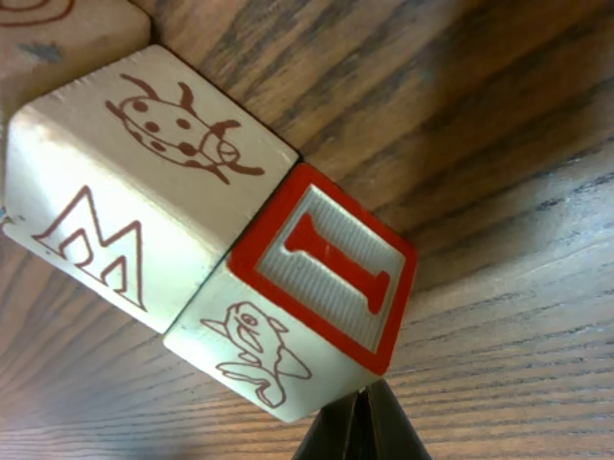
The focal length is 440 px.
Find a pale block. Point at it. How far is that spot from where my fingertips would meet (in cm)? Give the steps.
Where the fingertips would meet: pixel (357, 400), depth ≈ 9.5 cm
Pale block: pixel (149, 168), depth ≈ 5.9 cm
Forward = object depth - fingertip depth = 5.9 - 9.5 = -3.6 cm
Right of the fingertips ≈ -2.8 cm
Down from the fingertips ≈ -4.5 cm
Straight-line distance = sqrt(forward^2 + right^2 + down^2) = sqrt((-3.6)^2 + (-2.8)^2 + (-4.5)^2) = 6.4 cm
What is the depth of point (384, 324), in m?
0.07
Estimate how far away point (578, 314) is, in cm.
8.6
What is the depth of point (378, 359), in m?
0.07
